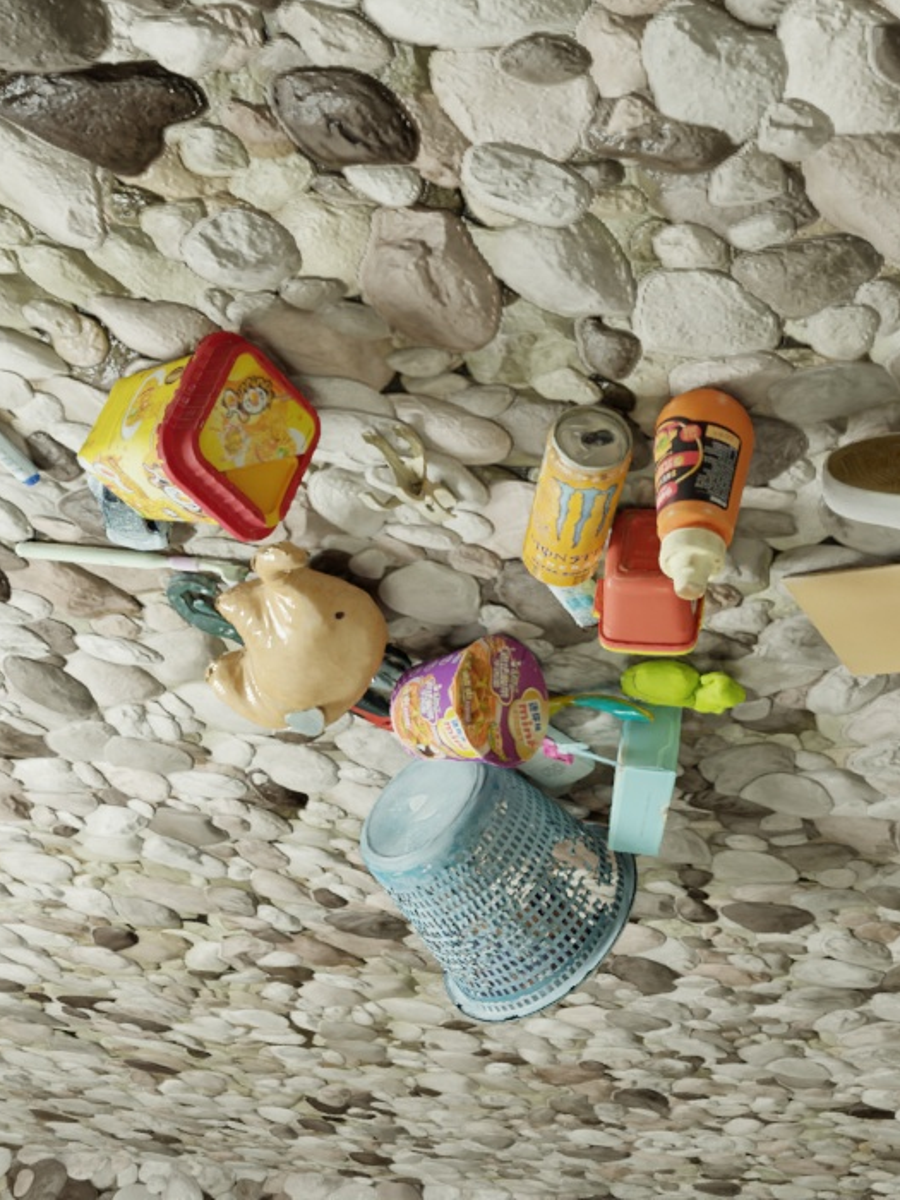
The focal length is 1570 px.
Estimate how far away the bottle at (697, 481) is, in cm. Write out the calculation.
Opposite edges: (702, 388), (702, 597)
True size: about 13.4 cm
Size in pixels = 597 - 388 = 209 px
Distance from the camera = focal length * true size / size in pixels = 1570 * 13.4 / 209 = 100.7 cm
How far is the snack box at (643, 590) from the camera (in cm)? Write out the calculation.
Opposite edges: (649, 508), (649, 656)
True size: about 10.8 cm
Size in pixels = 656 - 508 = 148 px
Distance from the camera = focal length * true size / size in pixels = 1570 * 10.8 / 148 = 114.6 cm
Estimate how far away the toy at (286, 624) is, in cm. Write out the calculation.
Opposite edges: (218, 597), (363, 694)
True size: about 14.0 cm
Size in pixels = sqrt((363 - 218)^2 + (694 - 597)^2) = 174 px
Distance from the camera = focal length * true size / size in pixels = 1570 * 14.0 / 174 = 126.3 cm
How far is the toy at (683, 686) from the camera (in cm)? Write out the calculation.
Opposite edges: (621, 675), (746, 696)
True size: about 10.6 cm
Size in pixels = sqrt((746 - 621)^2 + (696 - 675)^2) = 127 px
Distance from the camera = focal length * true size / size in pixels = 1570 * 10.6 / 127 = 131.0 cm
